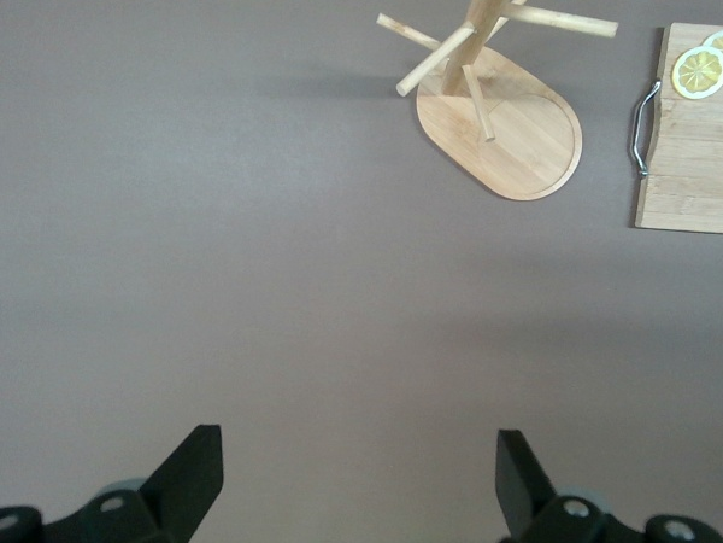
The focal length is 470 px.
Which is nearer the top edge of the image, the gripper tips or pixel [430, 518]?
the gripper tips

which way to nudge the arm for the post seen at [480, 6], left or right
right

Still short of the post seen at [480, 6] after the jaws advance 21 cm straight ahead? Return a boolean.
false

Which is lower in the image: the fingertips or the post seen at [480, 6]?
the fingertips

